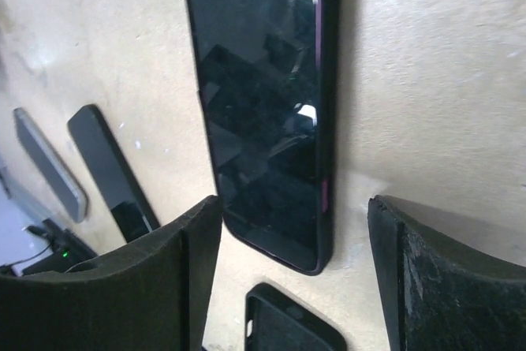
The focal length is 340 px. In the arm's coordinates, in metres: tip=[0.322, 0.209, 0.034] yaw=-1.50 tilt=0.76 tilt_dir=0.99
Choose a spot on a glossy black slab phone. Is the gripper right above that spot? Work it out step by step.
Glossy black slab phone: pixel (263, 13)
Spot straight below the gripper: (309, 192)
Gap right in the picture ≈ -0.021 m
Gap up in the picture ≈ 0.075 m
Picture right, in the arm's axes = (cos(yaw), sin(yaw)) = (cos(-1.50), sin(-1.50)) = (0.071, -0.997)
Picture up, in the arm's axes = (-sin(yaw), cos(yaw)) = (0.997, 0.071)
Move = gap right × picture right + gap up × picture up = -0.021 × (0.071, -0.997) + 0.075 × (0.997, 0.071) = (0.073, 0.026) m
Goal = tip + move = (0.322, 0.209) + (0.073, 0.026) = (0.395, 0.235) m
Distance to move = √(0.073² + 0.026²) = 0.077 m
Lined up (within 0.02 m)? 0.077 ≥ 0.02, so no
